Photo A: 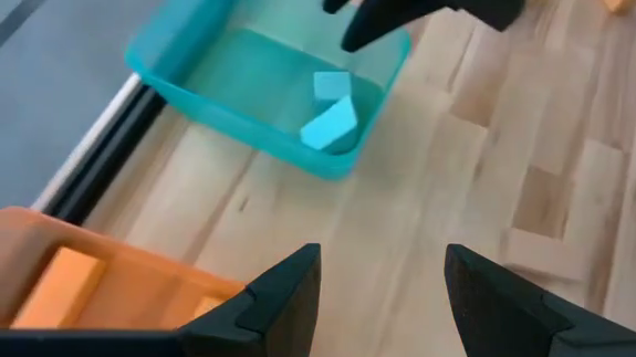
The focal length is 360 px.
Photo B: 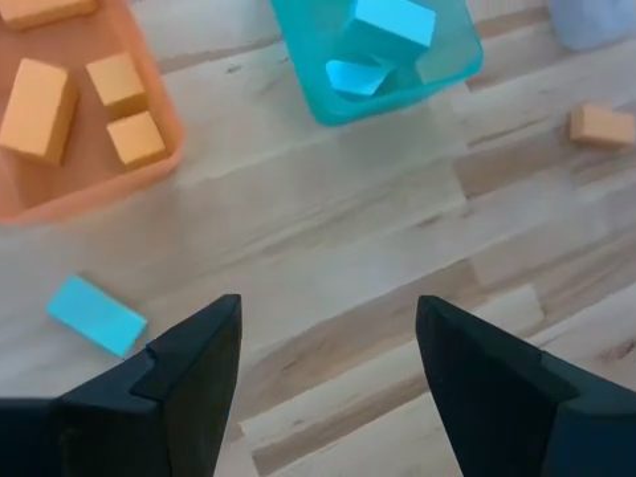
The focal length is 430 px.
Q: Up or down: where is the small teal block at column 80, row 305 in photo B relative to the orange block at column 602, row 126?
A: Down
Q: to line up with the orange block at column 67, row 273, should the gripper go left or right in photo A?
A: Left
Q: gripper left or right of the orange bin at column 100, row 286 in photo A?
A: Right
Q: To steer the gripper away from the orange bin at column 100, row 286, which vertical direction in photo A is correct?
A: Up
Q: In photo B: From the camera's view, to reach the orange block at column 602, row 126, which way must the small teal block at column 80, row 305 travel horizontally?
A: Right
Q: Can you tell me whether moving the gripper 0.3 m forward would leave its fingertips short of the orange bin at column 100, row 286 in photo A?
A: No
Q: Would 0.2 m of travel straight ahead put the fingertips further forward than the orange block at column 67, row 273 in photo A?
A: Yes
